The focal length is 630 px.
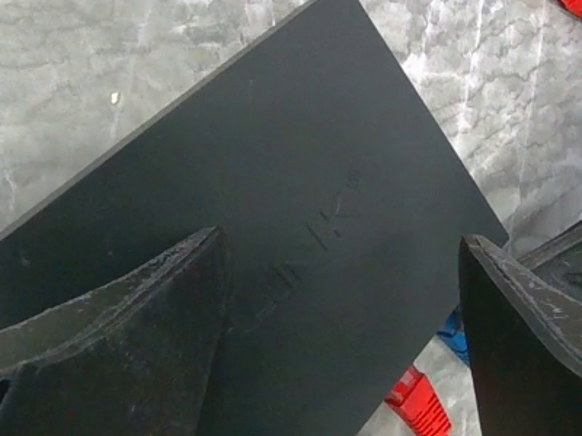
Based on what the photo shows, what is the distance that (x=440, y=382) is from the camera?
22.1cm

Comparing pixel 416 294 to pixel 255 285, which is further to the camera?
pixel 416 294

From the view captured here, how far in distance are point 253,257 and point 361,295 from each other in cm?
3.4

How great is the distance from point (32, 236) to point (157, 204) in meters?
0.027

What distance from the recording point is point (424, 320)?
0.185 meters

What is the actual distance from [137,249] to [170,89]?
0.172 feet

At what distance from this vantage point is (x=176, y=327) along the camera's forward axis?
11.9cm

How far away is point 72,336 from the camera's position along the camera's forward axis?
0.089m

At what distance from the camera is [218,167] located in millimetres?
156

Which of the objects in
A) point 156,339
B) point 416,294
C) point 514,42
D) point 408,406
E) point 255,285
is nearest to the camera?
point 156,339

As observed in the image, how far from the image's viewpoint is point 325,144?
0.556 ft

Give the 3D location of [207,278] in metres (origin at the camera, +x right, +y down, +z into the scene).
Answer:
(-0.017, 0.013, 0.139)

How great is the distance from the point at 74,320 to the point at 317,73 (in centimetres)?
9.8

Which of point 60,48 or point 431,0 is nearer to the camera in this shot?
point 60,48

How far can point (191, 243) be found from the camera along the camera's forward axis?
13.6 centimetres

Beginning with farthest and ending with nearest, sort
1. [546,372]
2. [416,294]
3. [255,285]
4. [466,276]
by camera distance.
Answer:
[416,294] → [255,285] → [466,276] → [546,372]

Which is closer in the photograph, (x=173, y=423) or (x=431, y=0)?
(x=173, y=423)

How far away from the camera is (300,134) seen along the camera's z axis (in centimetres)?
16.6

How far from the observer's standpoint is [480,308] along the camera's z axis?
0.401 feet

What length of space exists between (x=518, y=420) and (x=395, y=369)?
89mm

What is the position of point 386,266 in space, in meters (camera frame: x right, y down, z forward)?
(0.028, 0.014, 0.179)

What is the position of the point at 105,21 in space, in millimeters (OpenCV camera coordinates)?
(-49, -53, 170)
